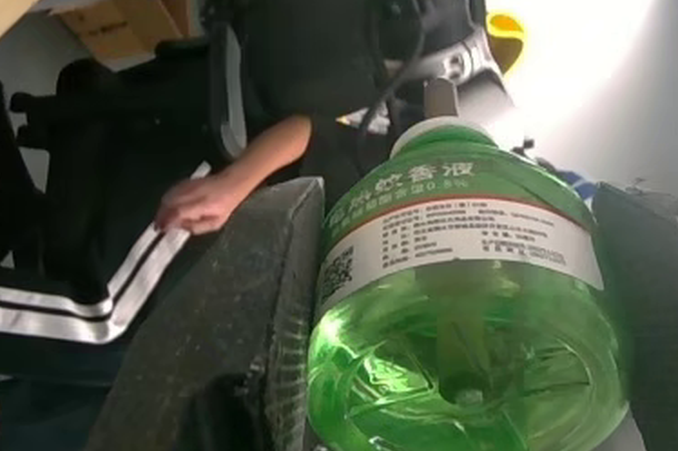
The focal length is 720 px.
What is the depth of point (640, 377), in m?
0.09
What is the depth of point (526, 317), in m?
0.08
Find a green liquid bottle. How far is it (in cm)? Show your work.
Location: (463, 339)
Edges: (318, 301), (610, 301)
Apparent span = 610 - 318 = 292 px
Physical span ≈ 3.5 cm
Depth = focal length · physical span / apparent span = 720 · 3.5 / 292 = 8.6 cm
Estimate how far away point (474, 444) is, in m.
0.10
